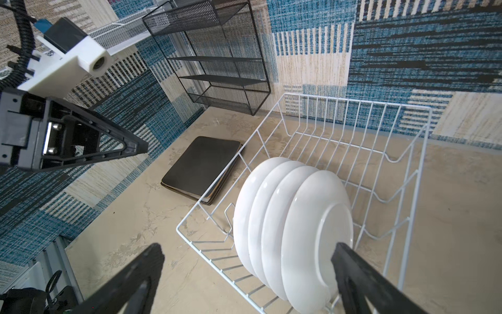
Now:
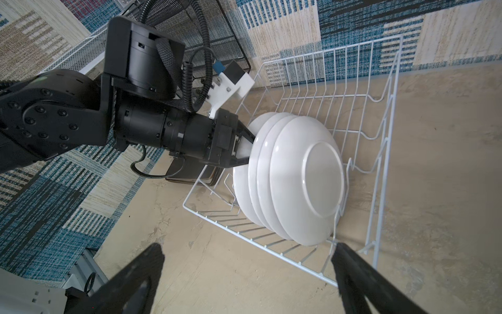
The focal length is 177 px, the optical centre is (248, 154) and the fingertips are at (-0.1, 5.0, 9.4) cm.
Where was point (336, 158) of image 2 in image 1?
[350, 220]
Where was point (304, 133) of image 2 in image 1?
[324, 193]
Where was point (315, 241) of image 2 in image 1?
[312, 308]
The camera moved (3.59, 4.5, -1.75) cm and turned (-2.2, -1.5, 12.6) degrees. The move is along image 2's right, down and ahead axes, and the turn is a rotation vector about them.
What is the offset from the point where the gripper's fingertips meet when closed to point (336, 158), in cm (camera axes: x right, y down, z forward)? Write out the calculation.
Match in image 1: (350, 220)
Lens distortion: small, but non-square pixels can throw off triangulation
Depth by eye ≈ 29.8 cm
Right of the camera = (x - centre x) × depth / focal length = (336 - 248) × 29.8 / 177 = 14.8 cm
Down from the camera = (y - centre y) × depth / focal length = (158 - 154) × 29.8 / 177 = 0.7 cm
From the fingertips = (right, down, depth) - fingertips = (14.8, 0.7, 29.8) - (-0.1, 5.0, 9.4) = (14.9, -4.3, 20.4) cm
Between the fingers? no
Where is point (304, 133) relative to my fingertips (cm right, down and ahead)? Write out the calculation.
Match in image 1: (324, 193)
Lens distortion: small, but non-square pixels can throw off triangulation
Depth by eye ≈ 27.0 cm
Right of the camera ≈ 8.7 cm
Down from the camera ≈ -3.0 cm
From the fingertips = (right, down, depth) - fingertips = (8.7, -3.0, 27.0) - (-0.1, 5.0, 9.4) = (8.8, -8.0, 17.6) cm
Between the fingers? no
